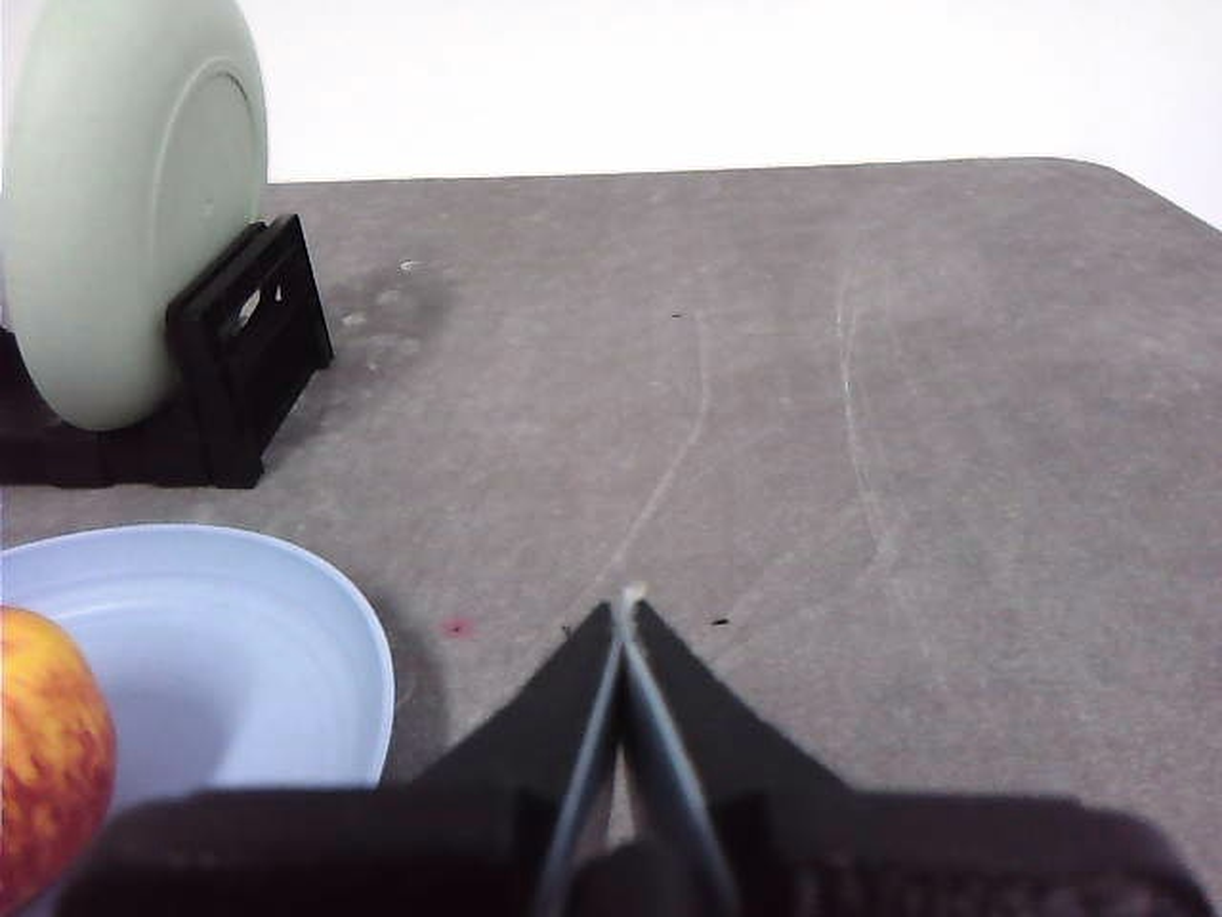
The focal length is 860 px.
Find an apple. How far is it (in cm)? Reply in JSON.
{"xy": [44, 736], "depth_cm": 19.2}
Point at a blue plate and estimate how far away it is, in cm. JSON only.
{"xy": [228, 629], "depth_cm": 28.7}
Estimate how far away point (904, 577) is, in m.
0.305
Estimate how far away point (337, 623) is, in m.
0.271
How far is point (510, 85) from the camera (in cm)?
68.0
